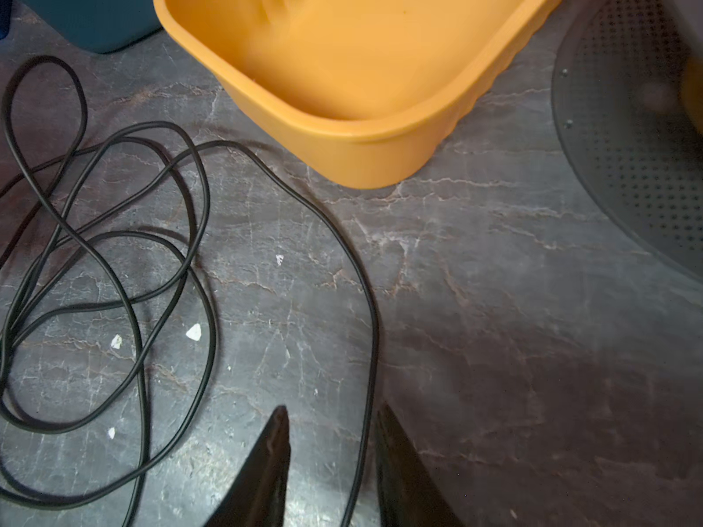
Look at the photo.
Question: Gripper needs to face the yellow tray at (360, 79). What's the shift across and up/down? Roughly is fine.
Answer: Right 23 millimetres / up 96 millimetres.

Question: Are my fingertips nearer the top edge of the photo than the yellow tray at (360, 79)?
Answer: No.

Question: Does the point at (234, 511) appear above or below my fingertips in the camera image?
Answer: Below.

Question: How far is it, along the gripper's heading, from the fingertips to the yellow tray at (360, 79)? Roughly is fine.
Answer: 146 millimetres.

